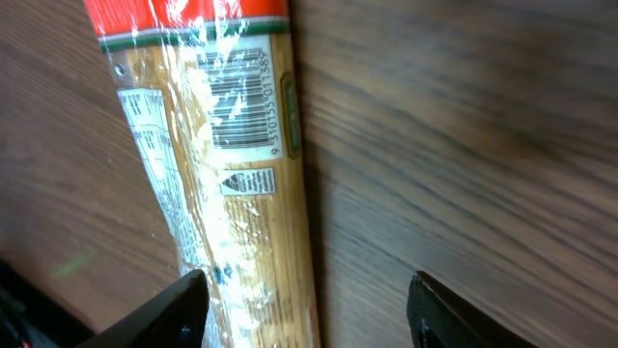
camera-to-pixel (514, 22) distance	10 cm
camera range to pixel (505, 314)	13 cm
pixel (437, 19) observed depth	11 cm
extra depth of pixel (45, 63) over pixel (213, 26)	9 cm
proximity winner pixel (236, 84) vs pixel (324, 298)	Pixel (236, 84)
